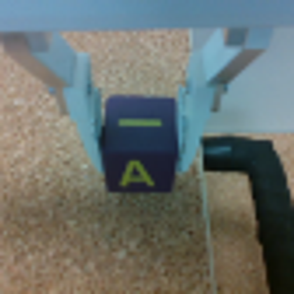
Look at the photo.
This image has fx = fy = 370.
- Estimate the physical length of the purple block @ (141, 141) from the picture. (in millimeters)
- Approx. 52 mm.
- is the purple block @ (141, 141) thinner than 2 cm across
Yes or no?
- No.
